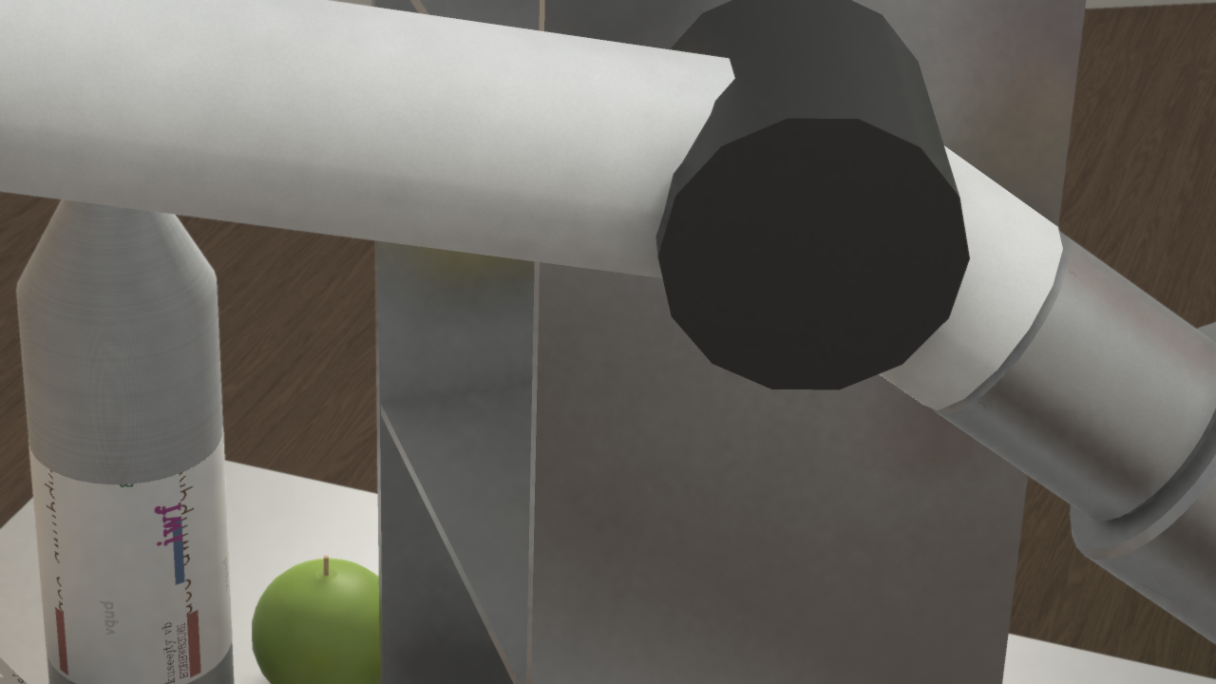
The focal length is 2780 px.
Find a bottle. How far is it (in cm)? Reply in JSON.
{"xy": [126, 449], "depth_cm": 122.7}
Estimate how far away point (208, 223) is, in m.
3.49
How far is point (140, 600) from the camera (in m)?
1.27
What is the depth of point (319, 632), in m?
1.31
